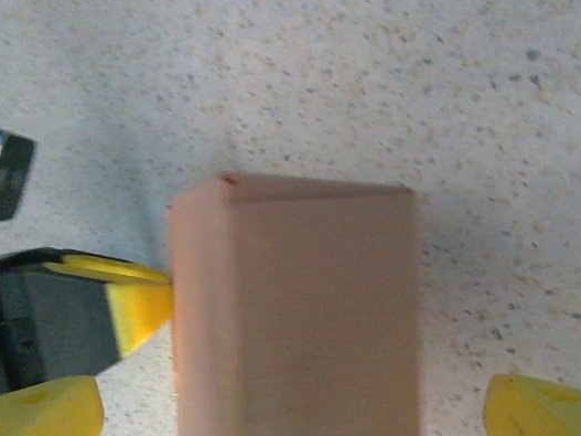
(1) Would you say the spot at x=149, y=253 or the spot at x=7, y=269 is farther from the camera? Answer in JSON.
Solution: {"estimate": "spot at x=149, y=253"}
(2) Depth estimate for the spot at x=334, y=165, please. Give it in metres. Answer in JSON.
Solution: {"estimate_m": 0.203}
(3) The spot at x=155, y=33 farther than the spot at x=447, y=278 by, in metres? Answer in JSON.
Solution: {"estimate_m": 0.083}
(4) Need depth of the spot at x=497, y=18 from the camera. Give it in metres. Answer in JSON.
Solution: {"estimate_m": 0.165}
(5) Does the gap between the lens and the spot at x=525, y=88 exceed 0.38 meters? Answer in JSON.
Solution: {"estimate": false}
